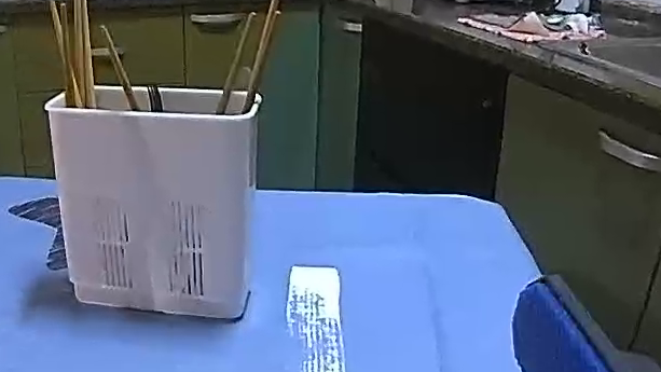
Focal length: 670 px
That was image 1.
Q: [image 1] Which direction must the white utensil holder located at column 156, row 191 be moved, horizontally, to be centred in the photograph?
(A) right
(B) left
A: (A)
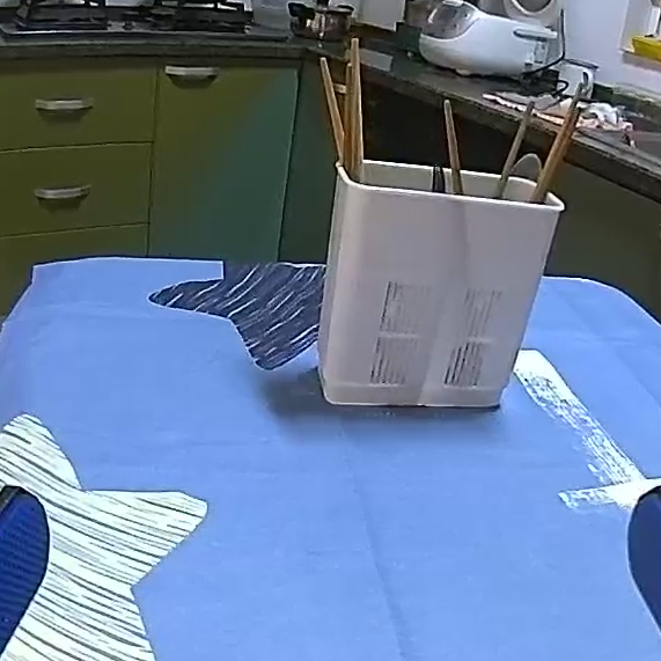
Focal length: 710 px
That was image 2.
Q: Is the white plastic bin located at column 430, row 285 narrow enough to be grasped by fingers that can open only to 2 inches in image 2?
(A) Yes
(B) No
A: (B)
